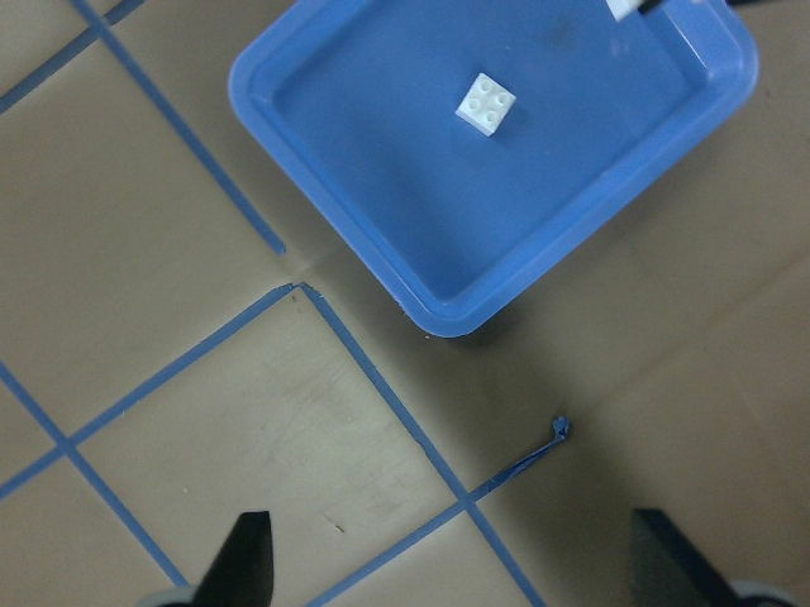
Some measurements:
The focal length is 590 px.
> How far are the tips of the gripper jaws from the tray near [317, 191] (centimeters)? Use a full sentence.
Distance from the claw tips to the tray near [317, 191] is estimated at 31.5 cm.
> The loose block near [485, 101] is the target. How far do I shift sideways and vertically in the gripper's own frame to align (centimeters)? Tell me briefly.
Go 4.7 cm to the right and 18.3 cm up.
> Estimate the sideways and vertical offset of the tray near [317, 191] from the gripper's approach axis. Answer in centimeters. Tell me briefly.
Move 8.0 cm to the left and 11.2 cm up.
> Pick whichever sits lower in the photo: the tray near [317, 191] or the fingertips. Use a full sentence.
In the photo, the fingertips appear lower than the tray near [317, 191].
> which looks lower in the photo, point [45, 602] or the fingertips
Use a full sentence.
In the photo, point [45, 602] appears lower than the fingertips.
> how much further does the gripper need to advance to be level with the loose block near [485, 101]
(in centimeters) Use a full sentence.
The forward distance from the fingertips along the tool axis to the loose block near [485, 101] is 31.0 cm.
